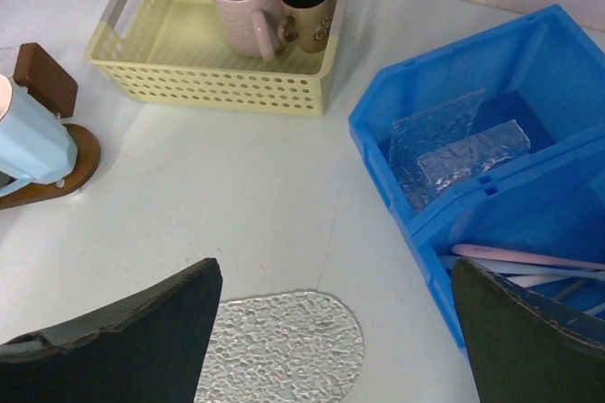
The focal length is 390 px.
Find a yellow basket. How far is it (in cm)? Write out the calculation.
Pixel: (194, 73)
Endpoints: (87, 57), (334, 57)
Span in pixels = 334 - 87 = 247 px
True span ≈ 29.3 cm
Distance = focal length * true span / span in pixels = 390 * 29.3 / 247 = 46.3 cm
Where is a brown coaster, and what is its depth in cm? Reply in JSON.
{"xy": [35, 193], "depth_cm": 45.7}
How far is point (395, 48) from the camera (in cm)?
53.5
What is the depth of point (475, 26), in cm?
54.0
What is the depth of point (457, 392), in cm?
37.0
